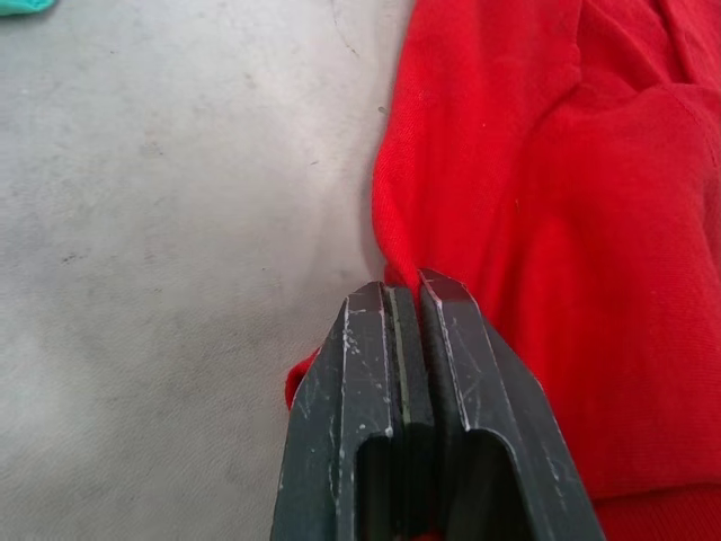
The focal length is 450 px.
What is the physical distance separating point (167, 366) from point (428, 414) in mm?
58

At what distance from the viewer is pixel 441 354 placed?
0.065m

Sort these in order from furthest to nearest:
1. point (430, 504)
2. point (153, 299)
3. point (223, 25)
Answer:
point (223, 25), point (153, 299), point (430, 504)

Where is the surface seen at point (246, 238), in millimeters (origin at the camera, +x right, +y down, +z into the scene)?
(-27, -7, 105)

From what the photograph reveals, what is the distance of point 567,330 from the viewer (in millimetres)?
94

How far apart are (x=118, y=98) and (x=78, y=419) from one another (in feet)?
0.243

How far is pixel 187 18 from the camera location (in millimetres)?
117

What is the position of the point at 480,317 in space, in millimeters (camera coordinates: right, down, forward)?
(19, 8, 71)

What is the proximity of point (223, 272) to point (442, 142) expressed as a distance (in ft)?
0.205

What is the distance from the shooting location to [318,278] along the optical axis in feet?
0.352

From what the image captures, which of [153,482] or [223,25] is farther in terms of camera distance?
[223,25]

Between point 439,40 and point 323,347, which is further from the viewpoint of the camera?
point 439,40

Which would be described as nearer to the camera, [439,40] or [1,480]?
[1,480]

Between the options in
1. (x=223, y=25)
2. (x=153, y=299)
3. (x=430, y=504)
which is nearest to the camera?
(x=430, y=504)

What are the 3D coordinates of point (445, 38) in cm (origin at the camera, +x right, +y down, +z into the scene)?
(2.4, -6.5, 12.5)

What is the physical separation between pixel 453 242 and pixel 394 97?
43mm

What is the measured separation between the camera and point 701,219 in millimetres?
102

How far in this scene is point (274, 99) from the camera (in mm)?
118

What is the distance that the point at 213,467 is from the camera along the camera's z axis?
8.7 centimetres

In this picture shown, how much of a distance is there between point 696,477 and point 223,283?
0.096 metres

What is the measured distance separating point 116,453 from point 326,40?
0.382 feet

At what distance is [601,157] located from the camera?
0.110 m

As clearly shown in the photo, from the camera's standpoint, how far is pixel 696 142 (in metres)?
0.111
